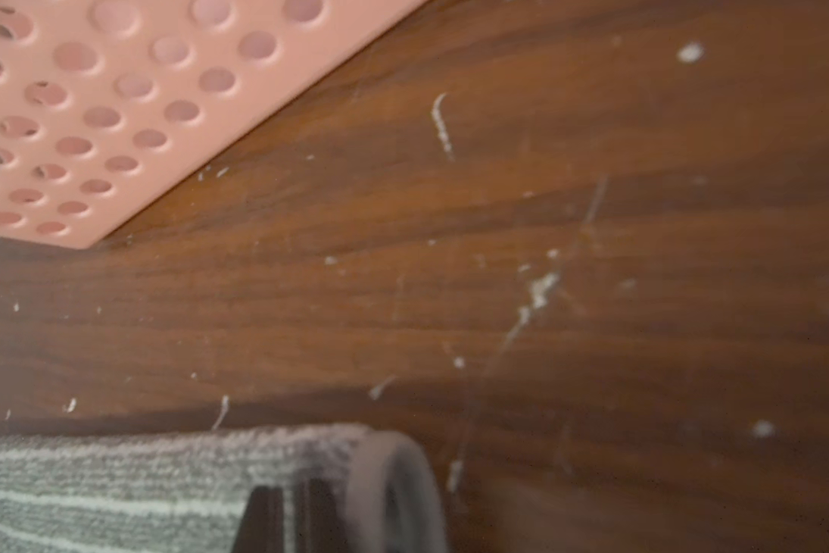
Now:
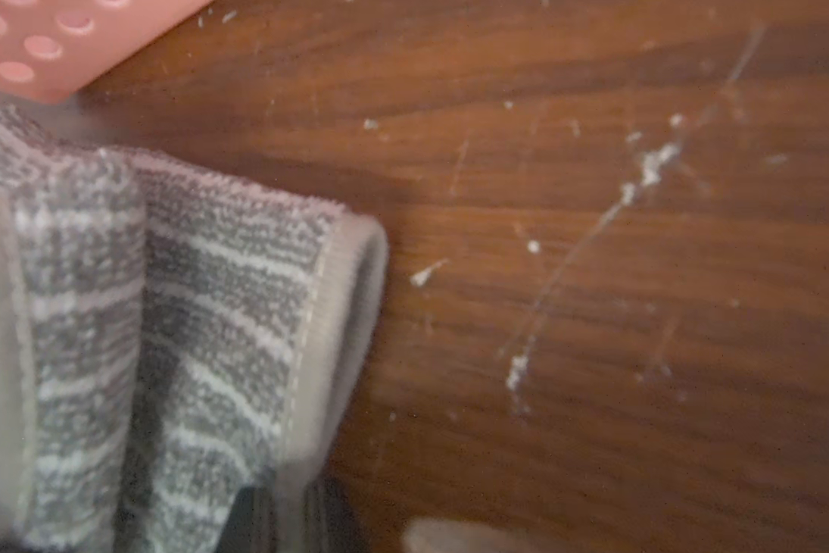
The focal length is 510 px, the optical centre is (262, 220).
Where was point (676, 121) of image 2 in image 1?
[553, 254]
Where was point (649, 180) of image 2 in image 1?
[538, 304]
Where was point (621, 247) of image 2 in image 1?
[523, 360]
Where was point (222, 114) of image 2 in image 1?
[219, 252]
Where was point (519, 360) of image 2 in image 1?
[456, 464]
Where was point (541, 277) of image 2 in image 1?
[467, 389]
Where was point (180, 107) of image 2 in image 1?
[186, 247]
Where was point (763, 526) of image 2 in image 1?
out of view
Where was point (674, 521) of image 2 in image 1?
out of view
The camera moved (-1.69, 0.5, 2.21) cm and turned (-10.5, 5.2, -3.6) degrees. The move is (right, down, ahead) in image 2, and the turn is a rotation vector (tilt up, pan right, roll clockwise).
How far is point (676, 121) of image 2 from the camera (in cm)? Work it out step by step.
Match in image 1: (553, 254)
Lens distortion: small
Corrected for the turn = (553, 254) rotated by (10.5, -5.2, 3.6) degrees = (495, 177)
Disparity in x = 495 - 676 = -181 px
Pixels from centre = 495 - 262 = 233 px
Depth = (focal length * move right - pixels from centre * move ahead) / disparity = (510 * (-1.69) - 233 * 2.21) / (-181) = (-861.9 - 514.93) / (-181) = -1376.83 / (-181) = 7.6 cm
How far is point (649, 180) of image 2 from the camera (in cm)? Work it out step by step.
Match in image 1: (538, 304)
Lens distortion: small
Corrected for the turn = (538, 304) rotated by (10.5, -5.2, 3.6) degrees = (475, 223)
Disparity in x = 475 - 649 = -174 px
Pixels from centre = 475 - 262 = 213 px
Depth = (focal length * move right - pixels from centre * move ahead) / disparity = (510 * (-1.69) - 213 * 2.21) / (-174) = (-861.9 - 470.73) / (-174) = -1332.63 / (-174) = 7.7 cm
